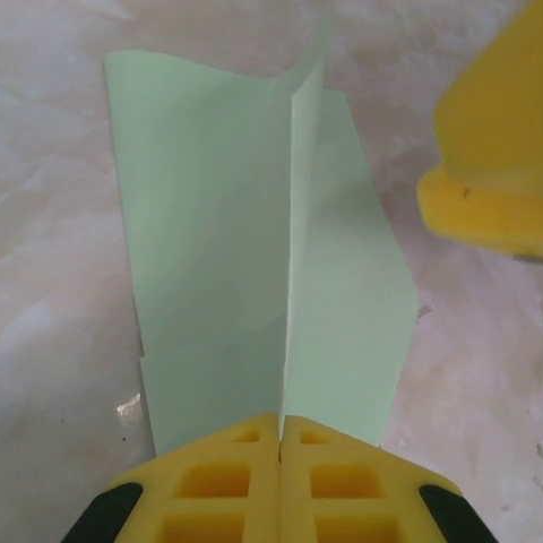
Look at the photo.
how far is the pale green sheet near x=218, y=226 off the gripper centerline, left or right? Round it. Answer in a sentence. The side offset from the fingertips to the pale green sheet near x=218, y=226 works out to 2 cm to the left.
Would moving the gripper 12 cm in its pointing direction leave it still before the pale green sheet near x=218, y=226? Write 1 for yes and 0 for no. 0
